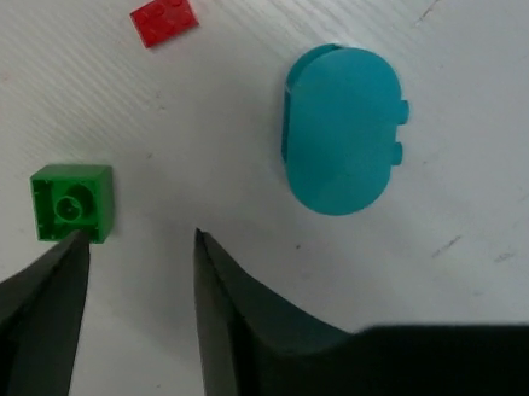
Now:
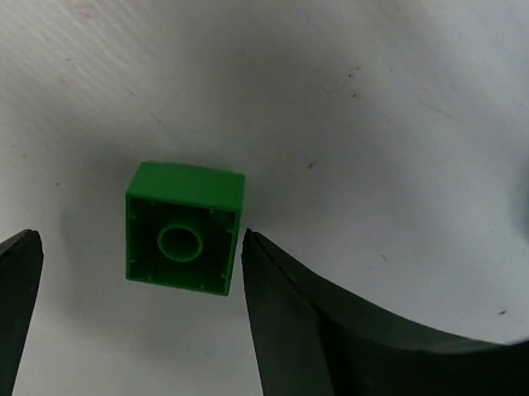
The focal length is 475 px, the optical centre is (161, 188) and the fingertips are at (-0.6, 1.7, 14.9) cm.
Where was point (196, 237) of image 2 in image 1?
[76, 201]
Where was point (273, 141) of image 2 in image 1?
[123, 142]
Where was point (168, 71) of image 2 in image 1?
[55, 107]
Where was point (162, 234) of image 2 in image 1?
[56, 204]
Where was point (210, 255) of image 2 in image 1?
[87, 215]
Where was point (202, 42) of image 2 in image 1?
[71, 87]
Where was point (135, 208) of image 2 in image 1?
[38, 188]
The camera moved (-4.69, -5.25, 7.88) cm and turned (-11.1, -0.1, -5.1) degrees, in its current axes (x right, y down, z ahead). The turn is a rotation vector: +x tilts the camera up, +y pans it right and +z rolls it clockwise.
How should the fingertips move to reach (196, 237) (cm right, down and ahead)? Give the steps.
In image 1: (76, 201)
Lens distortion: small
Without the rotation = (76, 201) rotated by (11.1, 0.1, 5.1) degrees = (79, 101)
Disparity in y = 101 − 237 = -136 px
Pixels from centre = 101 − 188 = -87 px
Depth = (focal length × move down − pixels from centre × move ahead) / disparity = (475 × (-5.25) − (-87) × 7.88) / (-136) = (-2493.75 − (-685.56)) / (-136) = -1808.19 / (-136) = 13.3 cm
Right of the camera = (x − centre x) × depth / focal length = (196 − 161) × 13.3 / 475 = 1.0 cm
Down from the camera = (y − centre y) × depth / focal length = (237 − 188) × 13.3 / 475 = 1.4 cm
From the fingertips = (right, down, depth) − fingertips = (1.0, 1.4, 13.3) − (-0.6, 1.7, 14.9) = (1.6, -0.3, -1.6) cm
Between the fingers? maybe
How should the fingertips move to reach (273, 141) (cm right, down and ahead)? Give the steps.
In image 1: (123, 142)
Lens distortion: small
Without the rotation = (123, 142) rotated by (11.1, 0.1, 5.1) degrees = (131, 43)
Disparity in x = 131 − 273 = -142 px
Pixels from centre = 131 − 161 = -30 px
Depth = (focal length × move right − pixels from centre × move ahead) / disparity = (475 × (-4.69) − (-30) × 7.88) / (-142) = (-2227.75 − (-236.4)) / (-142) = -1991.35 / (-142) = 14.0 cm
Right of the camera = (x − centre x) × depth / focal length = (273 − 161) × 14.0 / 475 = 3.3 cm
Down from the camera = (y − centre y) × depth / focal length = (141 − 188) × 14.0 / 475 = -1.4 cm
From the fingertips = (right, down, depth) − fingertips = (3.3, -1.4, 14.0) − (-0.6, 1.7, 14.9) = (3.9, -3.1, -0.9) cm
Between the fingers? no
